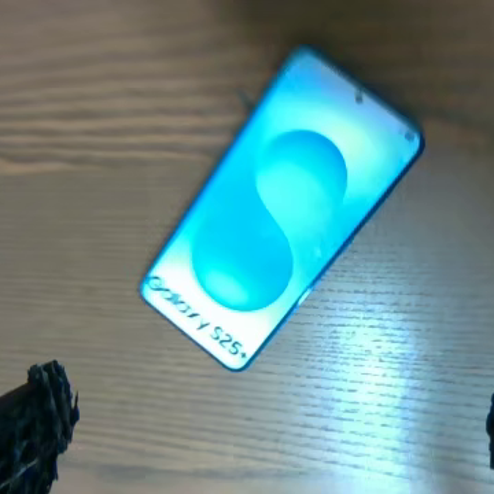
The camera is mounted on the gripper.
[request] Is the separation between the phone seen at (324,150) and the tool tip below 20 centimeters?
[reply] yes
